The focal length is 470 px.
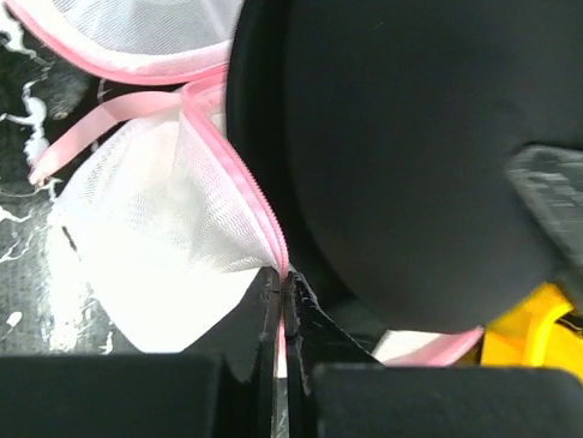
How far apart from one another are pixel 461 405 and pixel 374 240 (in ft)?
0.431

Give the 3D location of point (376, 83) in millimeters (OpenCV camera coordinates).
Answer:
(27, -42, 147)

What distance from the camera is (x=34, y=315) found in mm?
211

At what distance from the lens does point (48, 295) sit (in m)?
0.212

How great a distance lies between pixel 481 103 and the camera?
14.5 centimetres

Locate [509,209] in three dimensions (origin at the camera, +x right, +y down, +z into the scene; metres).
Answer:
(0.073, -0.003, 0.157)

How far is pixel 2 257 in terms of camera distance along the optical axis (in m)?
0.197

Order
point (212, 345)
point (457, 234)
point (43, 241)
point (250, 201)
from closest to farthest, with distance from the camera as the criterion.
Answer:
point (212, 345) < point (250, 201) < point (457, 234) < point (43, 241)

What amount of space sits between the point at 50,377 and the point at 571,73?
16.1cm

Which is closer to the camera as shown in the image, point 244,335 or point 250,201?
point 244,335

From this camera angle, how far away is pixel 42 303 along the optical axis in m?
0.211

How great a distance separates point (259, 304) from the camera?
110mm

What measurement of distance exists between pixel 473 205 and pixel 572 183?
35 millimetres

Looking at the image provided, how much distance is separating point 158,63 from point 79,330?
0.132m

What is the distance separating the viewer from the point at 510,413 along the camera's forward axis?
0.032 meters

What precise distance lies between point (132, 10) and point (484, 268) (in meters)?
0.172

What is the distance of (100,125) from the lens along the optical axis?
202 mm

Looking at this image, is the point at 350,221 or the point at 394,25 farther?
the point at 350,221

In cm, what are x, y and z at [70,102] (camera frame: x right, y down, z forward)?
(-9.2, -4.8, 19.3)

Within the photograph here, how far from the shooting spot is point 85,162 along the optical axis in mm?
201

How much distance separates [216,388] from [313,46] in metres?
0.128

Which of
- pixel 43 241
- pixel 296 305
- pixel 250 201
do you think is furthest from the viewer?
pixel 43 241
